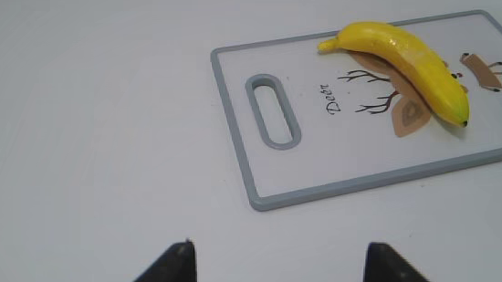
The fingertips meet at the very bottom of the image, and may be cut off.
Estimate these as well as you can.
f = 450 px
The gripper's remaining advance to be level with the cutting board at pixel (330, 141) is 316 mm.
